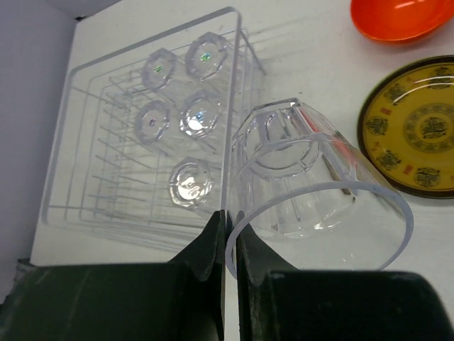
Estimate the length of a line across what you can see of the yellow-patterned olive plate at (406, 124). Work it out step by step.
Real size ≈ 14.0 cm
Edge pixels: (405, 66), (405, 191)
Apparent size = 191 - 66 = 125 px
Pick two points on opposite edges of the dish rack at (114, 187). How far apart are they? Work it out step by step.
Real size ≈ 43.8 cm
Edge pixels: (131, 242), (175, 27)
Apparent size = sqrt((175 - 131)^2 + (242 - 27)^2) = 219 px
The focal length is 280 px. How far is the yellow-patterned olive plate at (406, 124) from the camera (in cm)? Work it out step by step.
Distance from the camera = focal length * real size / apparent size = 280 * 14.0 / 125 = 31.4 cm
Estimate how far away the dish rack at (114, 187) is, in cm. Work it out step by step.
Distance from the camera = focal length * real size / apparent size = 280 * 43.8 / 219 = 56.0 cm
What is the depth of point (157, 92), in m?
0.404
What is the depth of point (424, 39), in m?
0.323
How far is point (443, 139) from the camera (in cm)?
28.5
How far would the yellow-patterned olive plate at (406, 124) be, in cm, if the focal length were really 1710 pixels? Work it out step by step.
Distance from the camera = focal length * real size / apparent size = 1710 * 14.0 / 125 = 191.5 cm
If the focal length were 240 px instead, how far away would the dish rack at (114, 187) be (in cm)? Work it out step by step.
Distance from the camera = focal length * real size / apparent size = 240 * 43.8 / 219 = 48.0 cm
